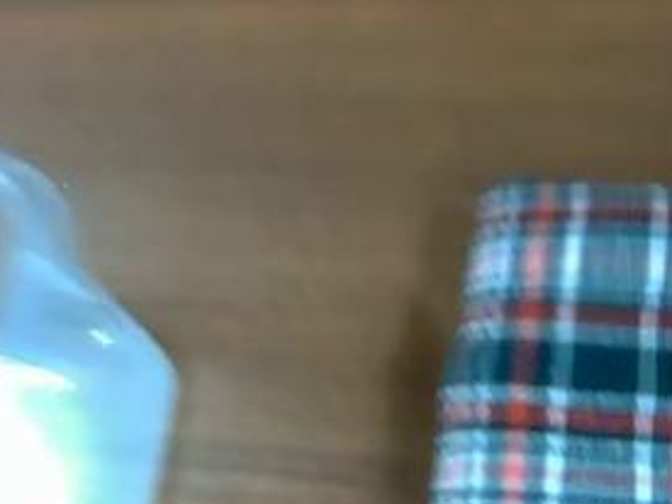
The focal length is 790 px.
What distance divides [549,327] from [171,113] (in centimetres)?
21.6

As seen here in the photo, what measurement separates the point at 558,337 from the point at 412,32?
0.18m

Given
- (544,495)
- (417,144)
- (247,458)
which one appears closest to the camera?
(544,495)

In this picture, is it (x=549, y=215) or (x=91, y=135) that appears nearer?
(x=549, y=215)

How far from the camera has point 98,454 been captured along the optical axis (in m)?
0.33

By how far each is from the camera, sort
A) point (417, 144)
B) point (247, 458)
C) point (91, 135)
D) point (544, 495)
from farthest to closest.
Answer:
1. point (91, 135)
2. point (417, 144)
3. point (247, 458)
4. point (544, 495)

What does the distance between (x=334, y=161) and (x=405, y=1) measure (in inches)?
3.34

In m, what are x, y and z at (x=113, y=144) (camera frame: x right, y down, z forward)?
(-0.106, -0.051, 0.387)

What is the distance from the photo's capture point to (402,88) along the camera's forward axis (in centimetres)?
36.8

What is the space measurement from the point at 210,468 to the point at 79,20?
24.8 cm

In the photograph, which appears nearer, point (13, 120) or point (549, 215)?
point (549, 215)

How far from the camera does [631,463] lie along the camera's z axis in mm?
242

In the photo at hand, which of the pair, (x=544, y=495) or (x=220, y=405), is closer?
(x=544, y=495)

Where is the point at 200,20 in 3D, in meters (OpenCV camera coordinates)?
(-0.067, -0.114, 0.405)

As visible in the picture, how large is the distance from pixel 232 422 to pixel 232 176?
0.11m

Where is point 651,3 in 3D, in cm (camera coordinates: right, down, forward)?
(13.9, -10.9, 34.9)

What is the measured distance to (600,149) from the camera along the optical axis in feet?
1.11

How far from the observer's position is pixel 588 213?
0.910ft

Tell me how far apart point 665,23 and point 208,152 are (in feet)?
0.70

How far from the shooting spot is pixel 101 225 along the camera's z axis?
37.0cm

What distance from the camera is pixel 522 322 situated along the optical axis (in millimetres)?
264

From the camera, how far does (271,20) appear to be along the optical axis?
396 mm

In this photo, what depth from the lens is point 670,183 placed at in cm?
32.6
